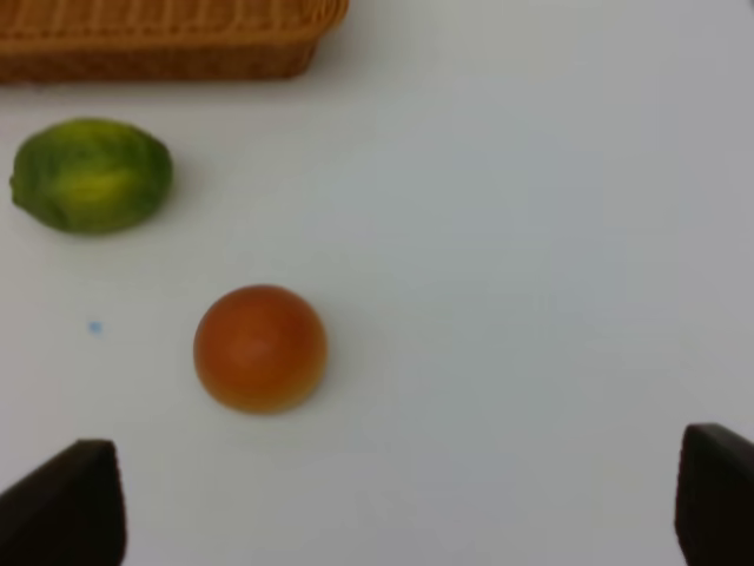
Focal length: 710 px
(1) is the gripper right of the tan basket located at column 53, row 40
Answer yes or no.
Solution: yes
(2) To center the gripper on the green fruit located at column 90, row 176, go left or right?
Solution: left
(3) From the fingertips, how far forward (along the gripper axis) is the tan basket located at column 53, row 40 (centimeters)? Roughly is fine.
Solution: approximately 33 centimeters
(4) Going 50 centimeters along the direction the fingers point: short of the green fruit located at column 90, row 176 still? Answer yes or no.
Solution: no
